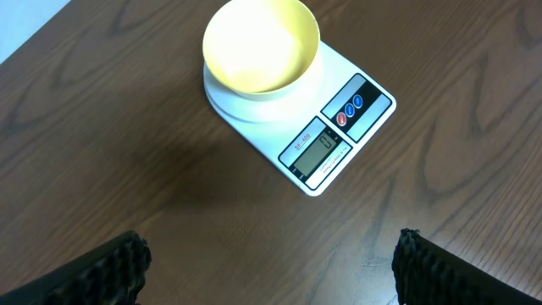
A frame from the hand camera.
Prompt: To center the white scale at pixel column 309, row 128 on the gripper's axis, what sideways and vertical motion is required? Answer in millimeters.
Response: Right 42 mm, down 41 mm

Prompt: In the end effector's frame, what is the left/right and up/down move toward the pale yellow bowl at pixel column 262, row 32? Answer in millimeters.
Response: Left 12 mm, up 57 mm

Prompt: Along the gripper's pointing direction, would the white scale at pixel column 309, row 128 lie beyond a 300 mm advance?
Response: No

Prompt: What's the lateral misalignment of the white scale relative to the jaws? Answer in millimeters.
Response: Right 42 mm

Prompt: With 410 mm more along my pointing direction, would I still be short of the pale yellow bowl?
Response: No

